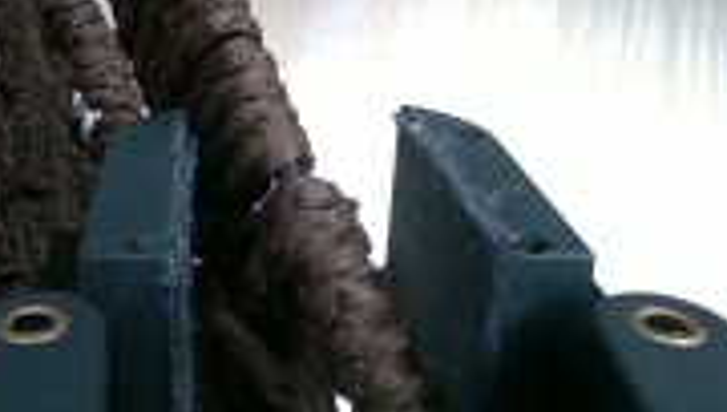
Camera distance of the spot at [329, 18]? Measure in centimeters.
25.6 cm.
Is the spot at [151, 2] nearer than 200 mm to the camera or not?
yes
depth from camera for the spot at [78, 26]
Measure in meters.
0.153 m.
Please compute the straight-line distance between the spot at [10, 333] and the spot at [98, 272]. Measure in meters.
approx 0.009 m
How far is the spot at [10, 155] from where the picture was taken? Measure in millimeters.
About 203 mm.
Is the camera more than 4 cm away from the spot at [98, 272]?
yes
